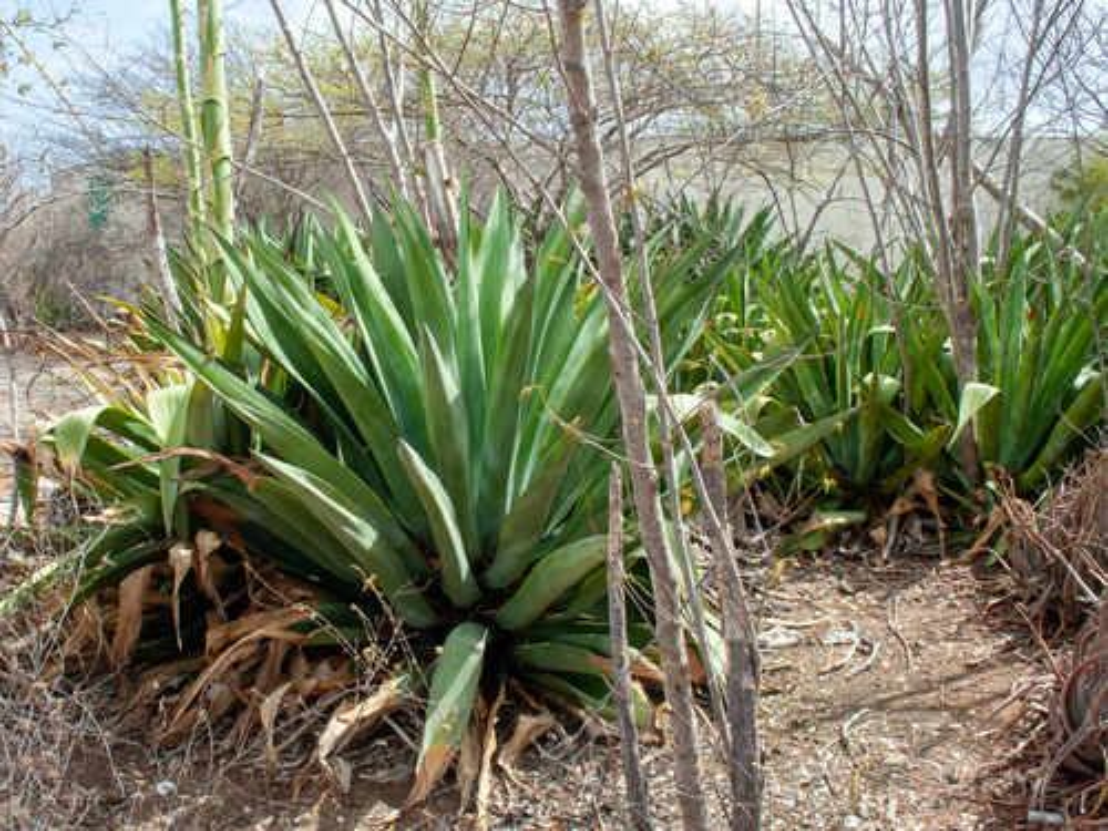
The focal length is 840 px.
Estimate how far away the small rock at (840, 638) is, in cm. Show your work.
Edges: (820, 638), (858, 635)
Physical size ≈ 9.7 cm
Apparent size = √((858 - 820)² + (638 - 635)²) = 38 px
Depth = focal length × physical size / apparent size = 840 × 9.7 / 38 = 214.4 cm
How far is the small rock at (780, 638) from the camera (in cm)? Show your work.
Edges: (757, 639), (802, 635)
Physical size ≈ 11.4 cm
Apparent size = √((802 - 757)² + (639 - 635)²) = 45 px
Depth = focal length × physical size / apparent size = 840 × 11.4 / 45 = 212.8 cm
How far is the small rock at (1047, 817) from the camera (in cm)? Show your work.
Edges: (1026, 816), (1064, 818)
Physical size ≈ 6.4 cm
Apparent size = √((1064 - 1026)² + (818 - 816)²) = 38 px
Depth = focal length × physical size / apparent size = 840 × 6.4 / 38 = 141.5 cm
